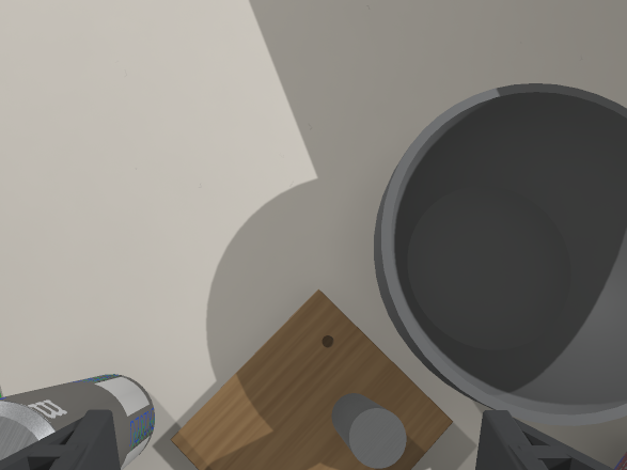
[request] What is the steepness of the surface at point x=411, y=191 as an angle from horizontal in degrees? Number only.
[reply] 58
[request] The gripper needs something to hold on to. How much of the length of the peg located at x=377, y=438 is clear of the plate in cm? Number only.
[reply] 6
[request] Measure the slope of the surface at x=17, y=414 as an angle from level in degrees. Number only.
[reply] 44
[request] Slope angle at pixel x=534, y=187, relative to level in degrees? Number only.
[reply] 46
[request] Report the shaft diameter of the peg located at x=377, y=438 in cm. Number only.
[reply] 3
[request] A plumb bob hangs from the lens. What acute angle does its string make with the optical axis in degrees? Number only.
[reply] 13
